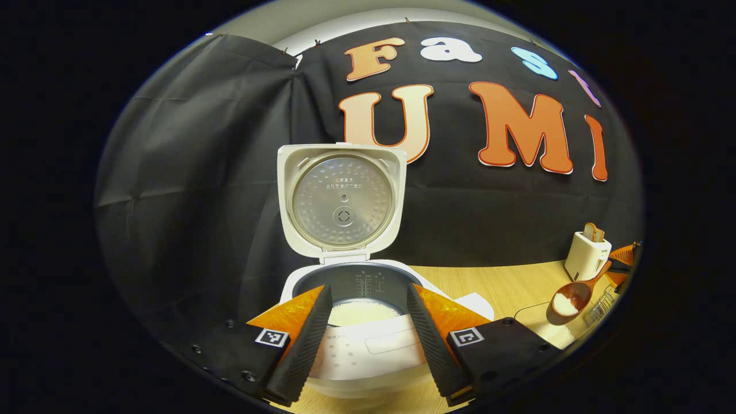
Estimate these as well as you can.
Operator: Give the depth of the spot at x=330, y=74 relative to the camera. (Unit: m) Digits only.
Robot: 0.591
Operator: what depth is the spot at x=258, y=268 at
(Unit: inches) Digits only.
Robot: 22.5
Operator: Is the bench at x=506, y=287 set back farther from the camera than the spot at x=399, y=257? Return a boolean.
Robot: False
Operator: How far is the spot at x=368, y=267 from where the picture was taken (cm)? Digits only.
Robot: 34.4
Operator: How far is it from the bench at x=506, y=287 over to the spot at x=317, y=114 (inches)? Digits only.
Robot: 40.4
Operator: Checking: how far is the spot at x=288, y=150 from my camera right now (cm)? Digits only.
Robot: 26.6
